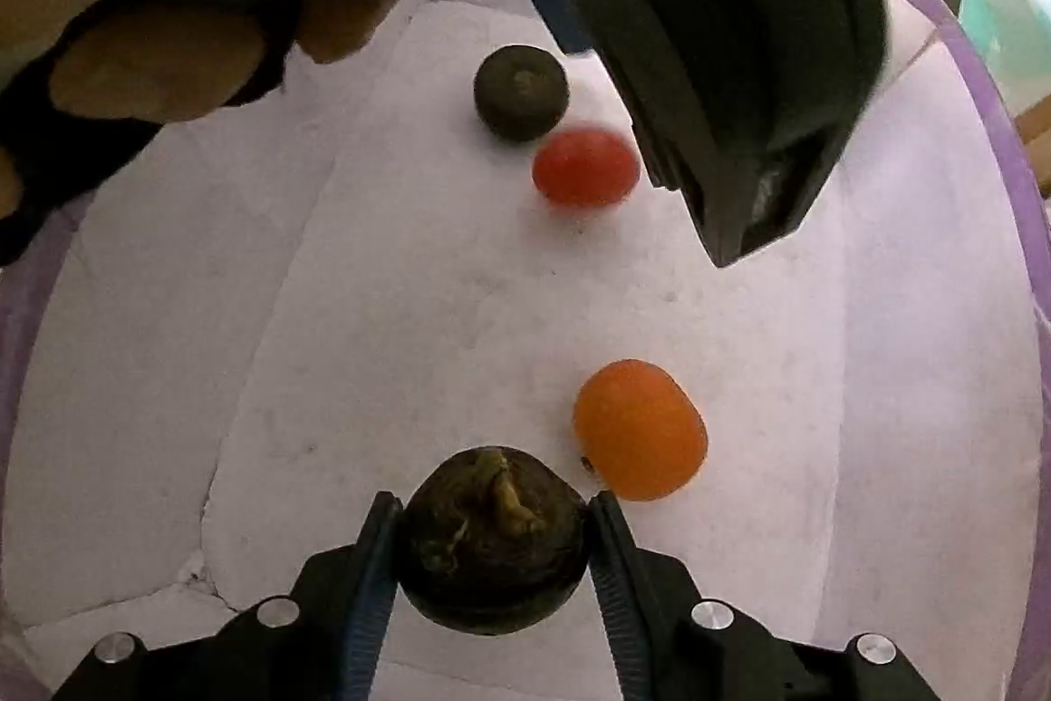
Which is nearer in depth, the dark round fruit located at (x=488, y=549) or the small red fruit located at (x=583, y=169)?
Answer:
the dark round fruit
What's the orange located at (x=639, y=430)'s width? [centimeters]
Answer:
3.9 centimeters
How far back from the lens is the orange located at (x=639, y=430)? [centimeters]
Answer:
17.0 centimeters
